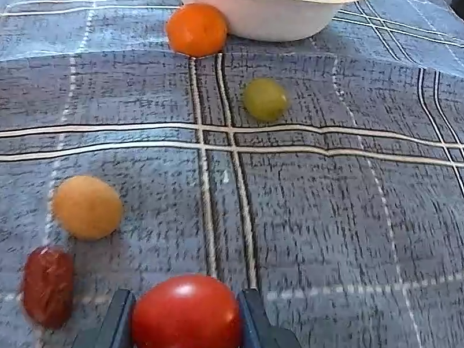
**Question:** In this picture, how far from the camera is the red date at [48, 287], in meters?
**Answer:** 0.118 meters

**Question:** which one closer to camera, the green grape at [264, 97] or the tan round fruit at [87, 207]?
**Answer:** The tan round fruit

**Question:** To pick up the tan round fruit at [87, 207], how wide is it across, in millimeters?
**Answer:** 26 millimeters

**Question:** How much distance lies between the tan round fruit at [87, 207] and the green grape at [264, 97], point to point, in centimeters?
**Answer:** 10.1 centimeters

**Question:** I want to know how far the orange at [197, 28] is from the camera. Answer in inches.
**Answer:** 7.0 inches

